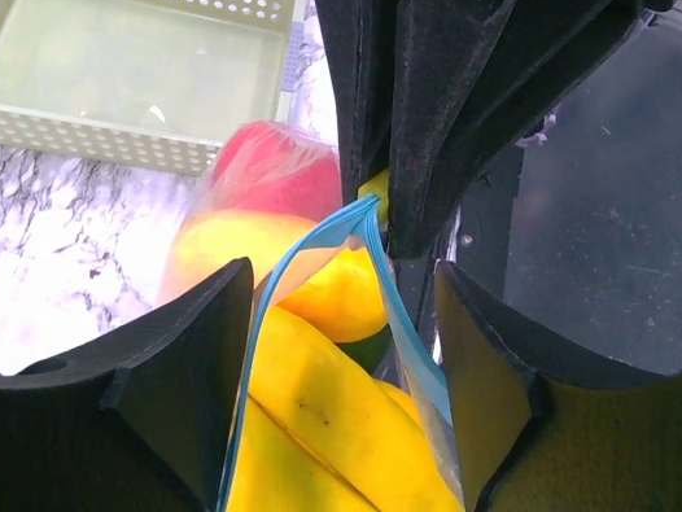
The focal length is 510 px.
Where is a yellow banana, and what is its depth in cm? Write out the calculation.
Location: (314, 392)
Edges: (320, 459), (382, 389)
Apparent span = sqrt((382 - 320)**2 + (459 - 389)**2) = 94 px
Physical span ~ 3.5 cm
Depth = focal length * physical span / apparent span = 510 * 3.5 / 94 = 19.0 cm
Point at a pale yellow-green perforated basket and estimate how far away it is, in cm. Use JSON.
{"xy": [109, 44], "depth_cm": 50.9}
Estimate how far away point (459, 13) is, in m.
0.075
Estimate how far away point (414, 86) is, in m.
0.091
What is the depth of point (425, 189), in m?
0.112
